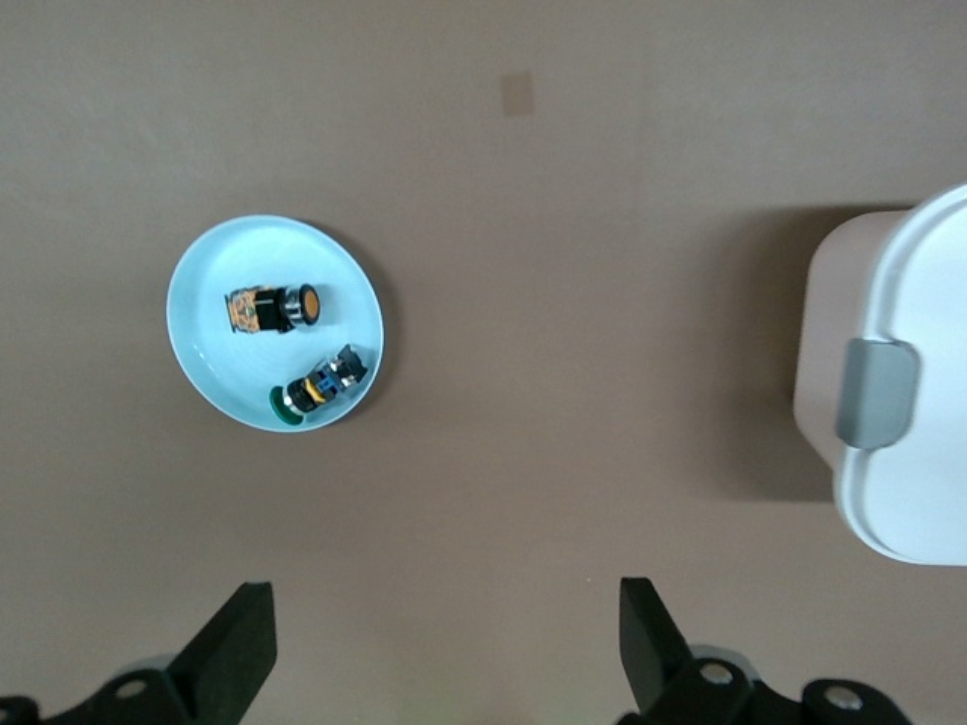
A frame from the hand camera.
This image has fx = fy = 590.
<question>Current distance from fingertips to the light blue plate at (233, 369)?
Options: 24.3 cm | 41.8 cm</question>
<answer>41.8 cm</answer>
